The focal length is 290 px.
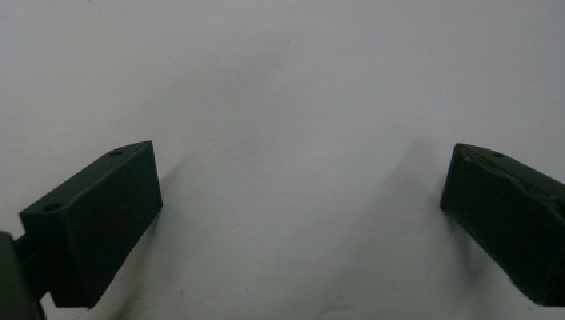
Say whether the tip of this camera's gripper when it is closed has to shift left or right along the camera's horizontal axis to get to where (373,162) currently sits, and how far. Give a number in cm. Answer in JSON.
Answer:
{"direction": "right", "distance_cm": 2.3}

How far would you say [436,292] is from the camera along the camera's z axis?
0.086 metres

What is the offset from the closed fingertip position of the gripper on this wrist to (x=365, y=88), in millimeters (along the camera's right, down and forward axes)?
(24, -35, 5)

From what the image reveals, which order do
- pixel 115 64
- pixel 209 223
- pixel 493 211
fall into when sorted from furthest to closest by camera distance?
1. pixel 115 64
2. pixel 209 223
3. pixel 493 211

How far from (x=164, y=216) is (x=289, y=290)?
0.151ft

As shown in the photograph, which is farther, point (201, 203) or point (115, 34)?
point (115, 34)

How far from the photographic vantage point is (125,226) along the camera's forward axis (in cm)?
7.0

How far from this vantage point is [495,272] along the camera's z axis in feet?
0.292

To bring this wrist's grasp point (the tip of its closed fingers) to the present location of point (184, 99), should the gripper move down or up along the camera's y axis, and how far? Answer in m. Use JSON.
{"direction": "up", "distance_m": 0.030}

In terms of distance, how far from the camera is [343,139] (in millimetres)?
107

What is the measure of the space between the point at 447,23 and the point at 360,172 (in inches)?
3.43

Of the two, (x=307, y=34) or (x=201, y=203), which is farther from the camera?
(x=307, y=34)

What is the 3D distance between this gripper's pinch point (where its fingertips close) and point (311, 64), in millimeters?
48

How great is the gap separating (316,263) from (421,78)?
0.286 ft

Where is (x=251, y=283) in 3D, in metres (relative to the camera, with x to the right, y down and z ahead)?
(-0.009, 0.037, 0.086)

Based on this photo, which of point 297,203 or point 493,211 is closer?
point 493,211

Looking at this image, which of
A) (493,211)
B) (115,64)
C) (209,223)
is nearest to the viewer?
(493,211)

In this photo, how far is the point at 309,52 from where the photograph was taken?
12.4 cm

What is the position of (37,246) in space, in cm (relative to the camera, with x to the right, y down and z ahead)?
(-4.6, 1.6, 5.4)

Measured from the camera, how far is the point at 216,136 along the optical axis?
10.6cm

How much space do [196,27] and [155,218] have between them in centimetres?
8.6

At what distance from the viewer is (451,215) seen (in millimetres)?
89

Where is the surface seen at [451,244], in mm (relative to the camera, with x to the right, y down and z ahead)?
(55, 27, 92)

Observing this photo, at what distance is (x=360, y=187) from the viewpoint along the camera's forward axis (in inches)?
3.93

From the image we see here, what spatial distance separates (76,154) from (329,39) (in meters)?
0.110

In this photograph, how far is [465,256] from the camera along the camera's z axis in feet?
0.298
